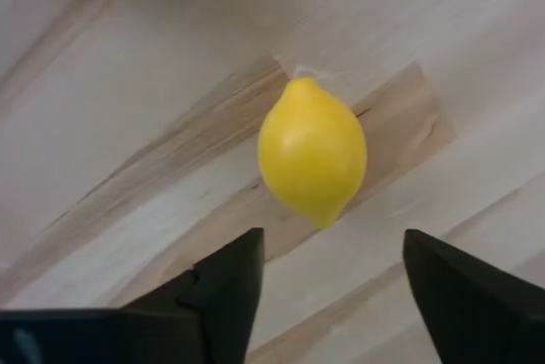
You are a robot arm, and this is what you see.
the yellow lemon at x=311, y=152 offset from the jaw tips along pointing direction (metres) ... 0.035
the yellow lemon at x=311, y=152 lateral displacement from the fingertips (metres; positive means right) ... -0.008
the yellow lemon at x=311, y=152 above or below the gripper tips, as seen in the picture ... above
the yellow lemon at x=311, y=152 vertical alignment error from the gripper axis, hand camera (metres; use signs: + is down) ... -0.022
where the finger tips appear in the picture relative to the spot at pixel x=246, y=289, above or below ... above
